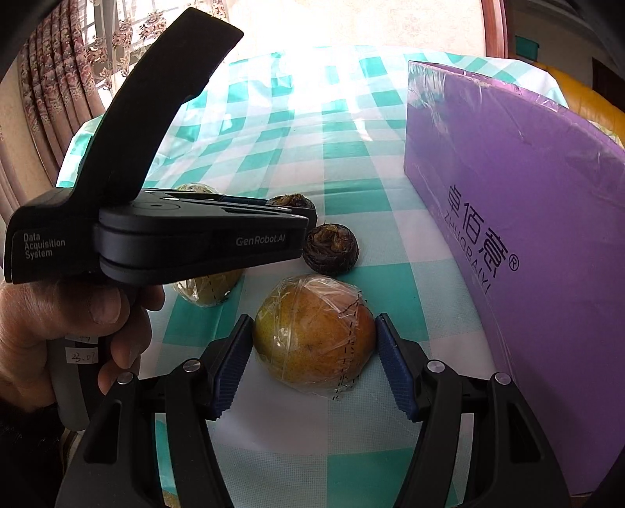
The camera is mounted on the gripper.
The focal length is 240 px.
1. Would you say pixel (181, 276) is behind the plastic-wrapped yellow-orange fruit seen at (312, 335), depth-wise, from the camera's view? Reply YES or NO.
NO
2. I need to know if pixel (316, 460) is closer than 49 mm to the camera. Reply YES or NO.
NO
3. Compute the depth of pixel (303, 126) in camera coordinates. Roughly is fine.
approx. 386 mm
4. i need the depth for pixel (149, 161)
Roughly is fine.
approx. 61 mm
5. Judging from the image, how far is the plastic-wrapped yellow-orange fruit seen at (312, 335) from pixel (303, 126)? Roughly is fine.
approx. 397 mm
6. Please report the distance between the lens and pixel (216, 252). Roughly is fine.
approx. 74 mm
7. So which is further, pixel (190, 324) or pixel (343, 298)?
pixel (190, 324)
